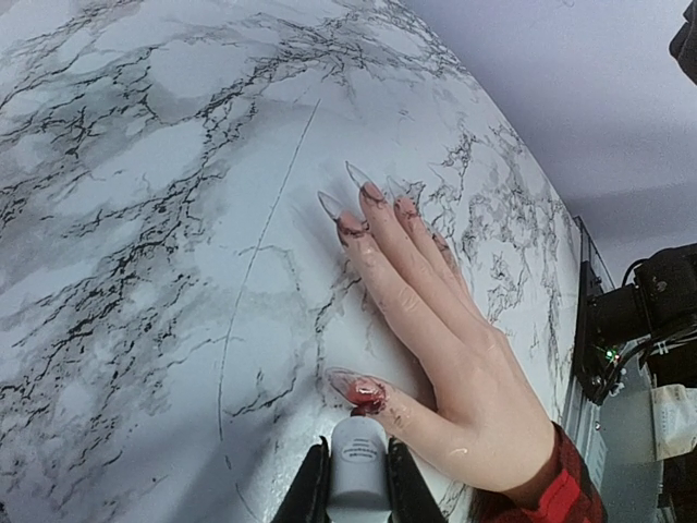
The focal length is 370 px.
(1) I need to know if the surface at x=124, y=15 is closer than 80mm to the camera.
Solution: no
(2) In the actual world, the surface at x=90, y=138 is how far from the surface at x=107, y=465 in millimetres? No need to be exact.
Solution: around 118mm
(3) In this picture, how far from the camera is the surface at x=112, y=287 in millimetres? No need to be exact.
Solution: around 103mm
